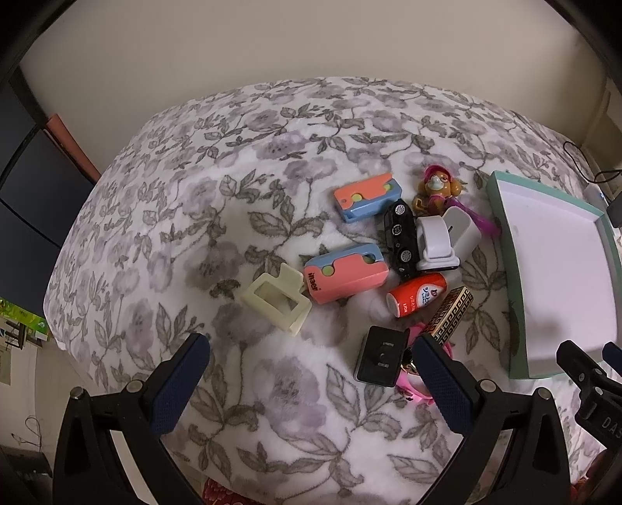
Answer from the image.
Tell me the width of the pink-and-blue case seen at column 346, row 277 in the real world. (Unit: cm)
around 4.2 centimetres
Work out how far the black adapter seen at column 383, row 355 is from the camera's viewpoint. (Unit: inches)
around 5.3 inches
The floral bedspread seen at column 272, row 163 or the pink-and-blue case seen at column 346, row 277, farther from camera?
the floral bedspread
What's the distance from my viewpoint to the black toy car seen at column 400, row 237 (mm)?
around 194 millimetres
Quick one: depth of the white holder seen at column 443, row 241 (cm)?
around 15.1 centimetres
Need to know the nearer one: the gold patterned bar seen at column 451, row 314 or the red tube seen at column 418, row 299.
the gold patterned bar
